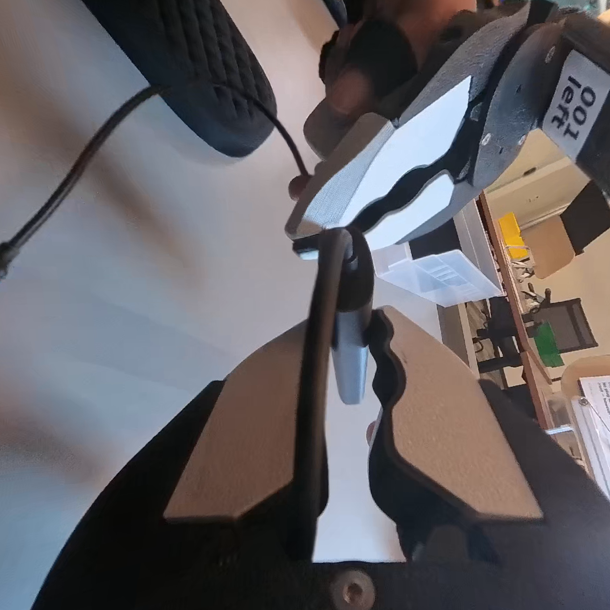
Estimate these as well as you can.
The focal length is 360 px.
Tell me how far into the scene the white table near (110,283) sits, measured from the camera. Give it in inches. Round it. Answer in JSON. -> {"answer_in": 7}
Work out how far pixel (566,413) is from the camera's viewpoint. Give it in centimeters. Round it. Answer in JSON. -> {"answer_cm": 157}
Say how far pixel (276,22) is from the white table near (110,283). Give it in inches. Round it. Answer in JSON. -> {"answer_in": 16}
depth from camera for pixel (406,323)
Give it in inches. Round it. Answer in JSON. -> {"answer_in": 5}
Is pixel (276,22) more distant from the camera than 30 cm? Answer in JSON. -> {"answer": true}
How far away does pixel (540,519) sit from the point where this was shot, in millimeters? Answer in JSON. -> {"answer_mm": 53}
